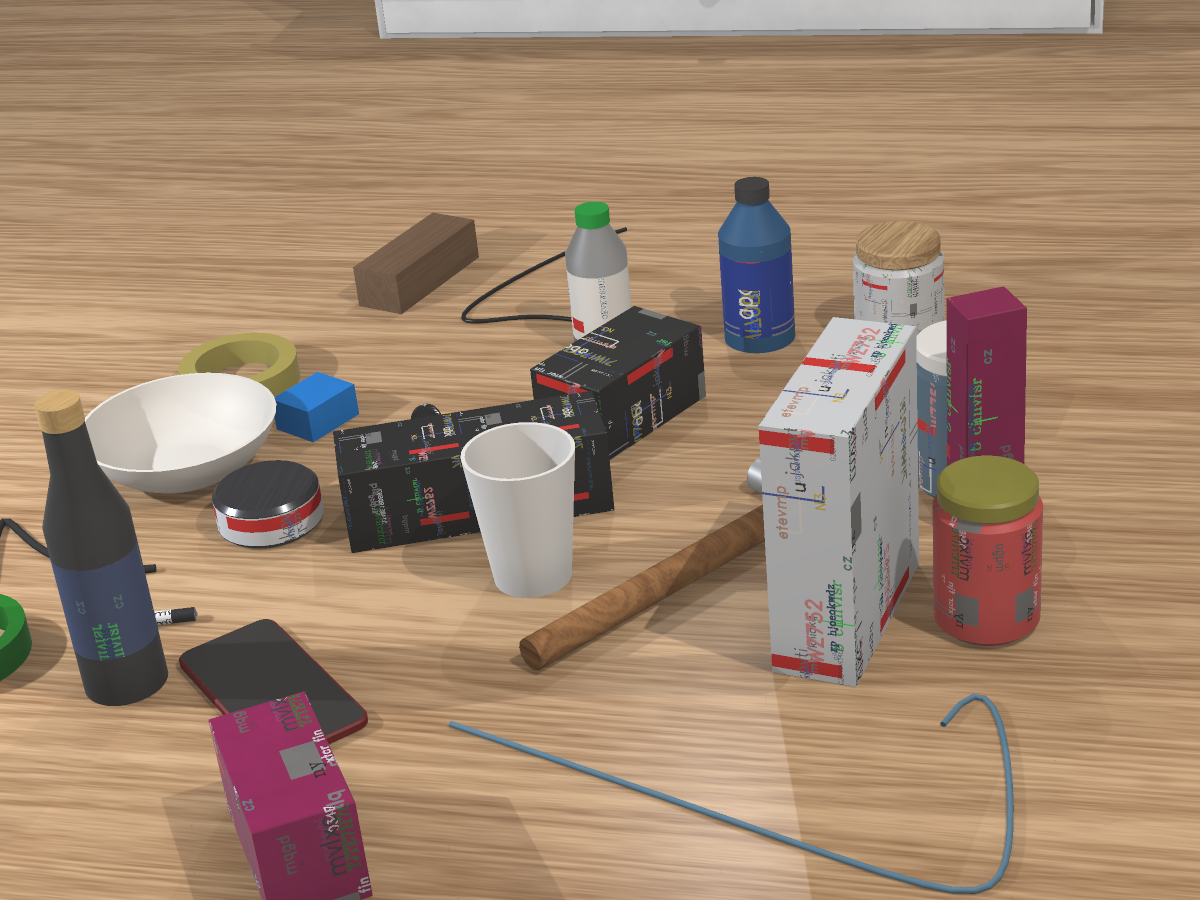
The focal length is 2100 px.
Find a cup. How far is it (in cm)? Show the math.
Location: (524, 506)
Endpoints: (518, 423), (518, 596)
Size in the image = 596 − 423 = 173 px
Real size ≈ 12.8 cm
Depth = focal length × real size / size in the image = 2100 × 12.8 / 173 = 155.4 cm
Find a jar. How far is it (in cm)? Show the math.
Location: (987, 550)
Endpoints: (988, 456), (988, 645)
Size in the image = 645 − 456 = 189 px
Real size ≈ 13.0 cm
Depth = focal length × real size / size in the image = 2100 × 13.0 / 189 = 144.4 cm
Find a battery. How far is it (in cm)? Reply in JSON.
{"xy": [176, 616], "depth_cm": 156.0}
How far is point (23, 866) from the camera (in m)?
1.34
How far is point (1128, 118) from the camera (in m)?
2.25
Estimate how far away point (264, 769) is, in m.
1.28
